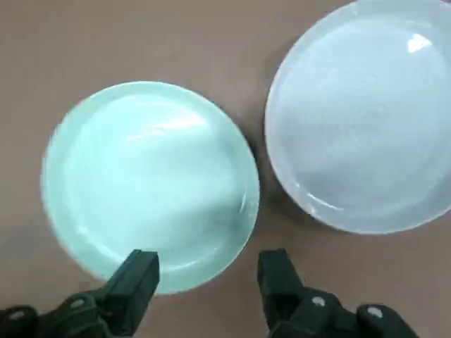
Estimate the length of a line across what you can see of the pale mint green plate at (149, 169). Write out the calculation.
Physical size ≈ 18.8 cm
Opposite edges: (44, 157), (256, 212)
Apparent size = √((256 − 44)² + (212 − 157)²) = 219 px
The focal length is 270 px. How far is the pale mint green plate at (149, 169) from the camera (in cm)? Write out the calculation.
Depth = focal length × physical size / apparent size = 270 × 18.8 / 219 = 23.2 cm
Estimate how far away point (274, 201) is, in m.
0.249
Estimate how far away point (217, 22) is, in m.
0.224
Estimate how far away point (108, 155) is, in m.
0.246
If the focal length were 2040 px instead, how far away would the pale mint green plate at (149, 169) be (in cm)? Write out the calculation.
Depth = focal length × physical size / apparent size = 2040 × 18.8 / 219 = 175.1 cm
